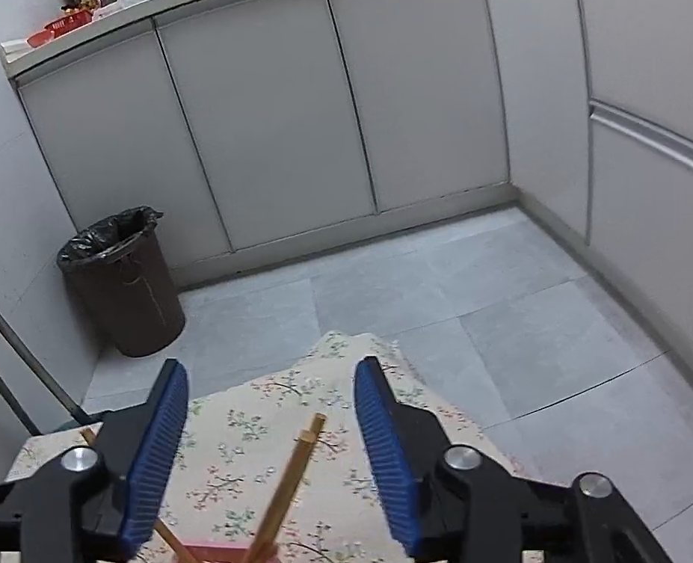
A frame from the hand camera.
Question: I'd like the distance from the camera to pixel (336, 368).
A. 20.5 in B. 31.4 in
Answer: A. 20.5 in

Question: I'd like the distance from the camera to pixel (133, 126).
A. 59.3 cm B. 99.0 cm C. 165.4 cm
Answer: B. 99.0 cm

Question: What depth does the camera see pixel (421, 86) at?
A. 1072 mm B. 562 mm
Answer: A. 1072 mm

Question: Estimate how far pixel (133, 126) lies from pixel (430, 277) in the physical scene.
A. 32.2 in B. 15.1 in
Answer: A. 32.2 in

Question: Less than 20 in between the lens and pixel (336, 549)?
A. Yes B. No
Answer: A. Yes

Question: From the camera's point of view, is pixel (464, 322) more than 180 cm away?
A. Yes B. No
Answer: B. No

